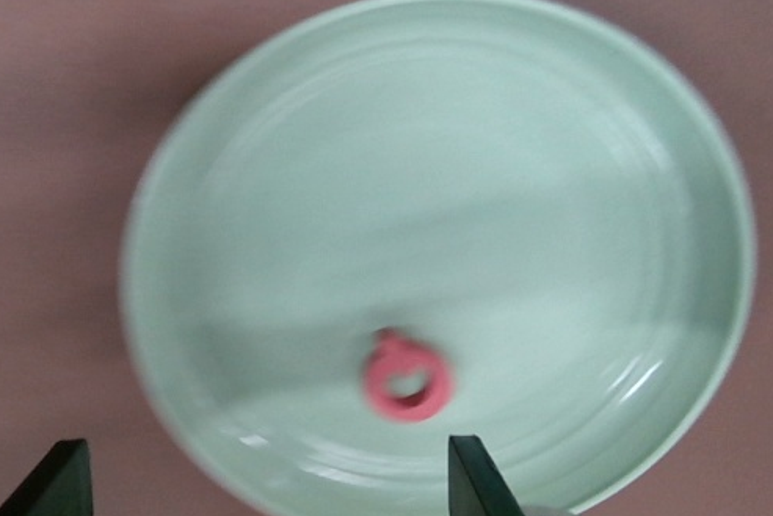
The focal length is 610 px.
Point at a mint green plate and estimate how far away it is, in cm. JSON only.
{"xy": [474, 170], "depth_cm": 20.0}
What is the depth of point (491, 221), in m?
0.206
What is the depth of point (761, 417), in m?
0.229
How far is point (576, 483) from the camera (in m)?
0.219
